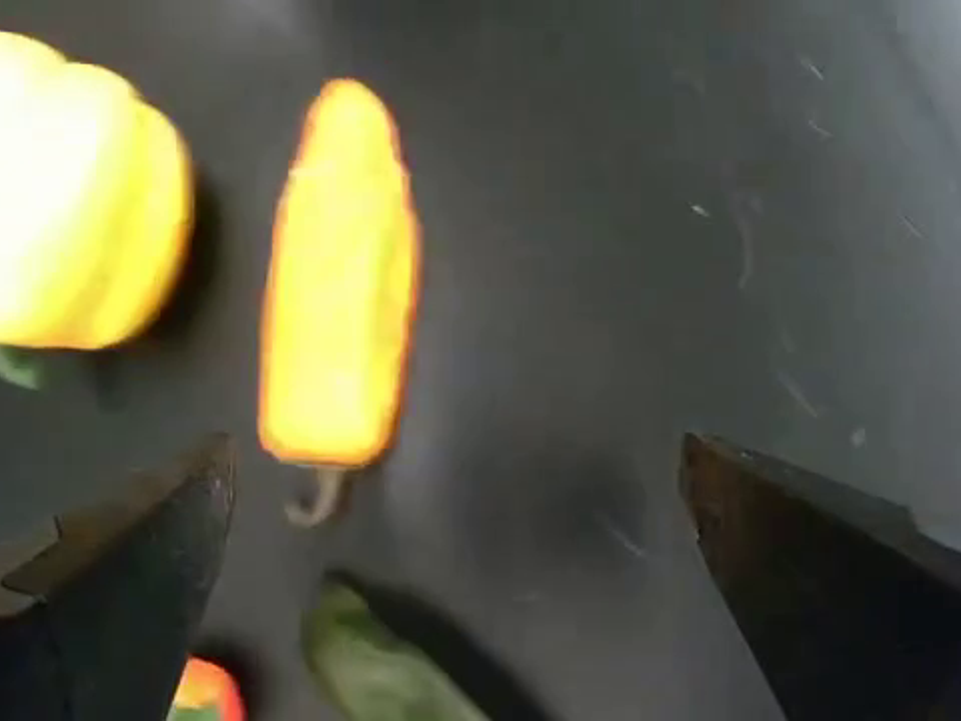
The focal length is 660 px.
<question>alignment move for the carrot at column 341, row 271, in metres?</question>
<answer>0.031 left / 0.012 up</answer>
